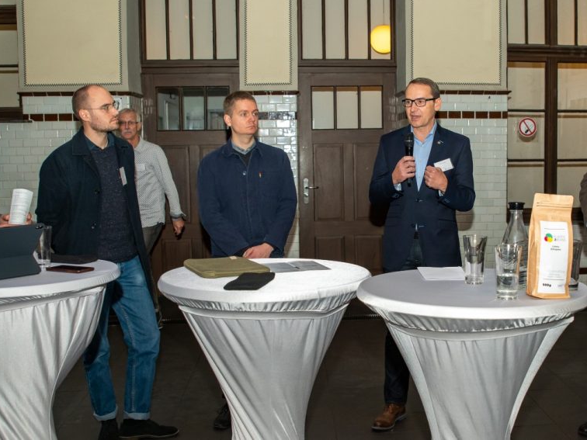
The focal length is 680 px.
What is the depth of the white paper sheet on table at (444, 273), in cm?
241.8
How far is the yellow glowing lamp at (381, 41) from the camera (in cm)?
631.6
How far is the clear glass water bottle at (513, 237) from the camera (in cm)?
221.5
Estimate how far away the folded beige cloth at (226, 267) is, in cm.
253.7
